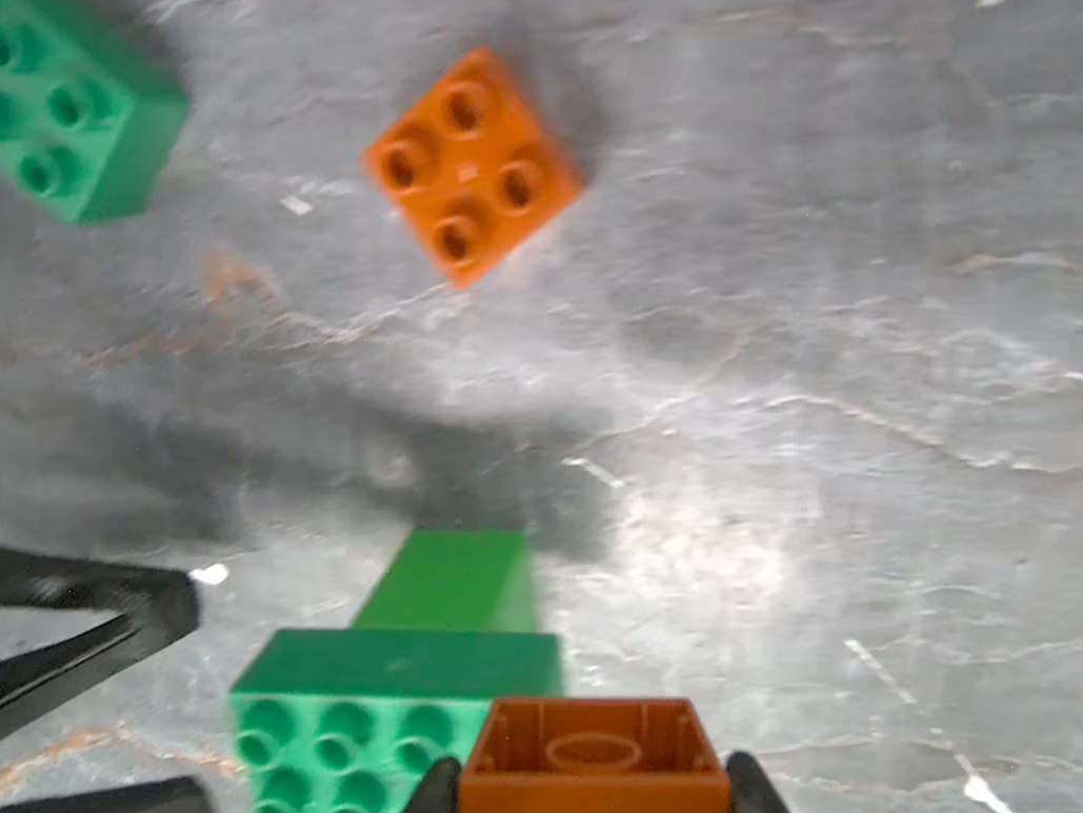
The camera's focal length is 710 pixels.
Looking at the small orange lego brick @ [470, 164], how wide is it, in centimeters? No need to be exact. Best guess: 3 centimeters.
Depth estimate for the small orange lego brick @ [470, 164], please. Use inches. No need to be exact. 5 inches from the camera.
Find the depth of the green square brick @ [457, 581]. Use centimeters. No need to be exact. Maybe 17 centimeters.
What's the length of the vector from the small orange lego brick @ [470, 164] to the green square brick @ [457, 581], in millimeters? About 88 millimeters, straight-line.
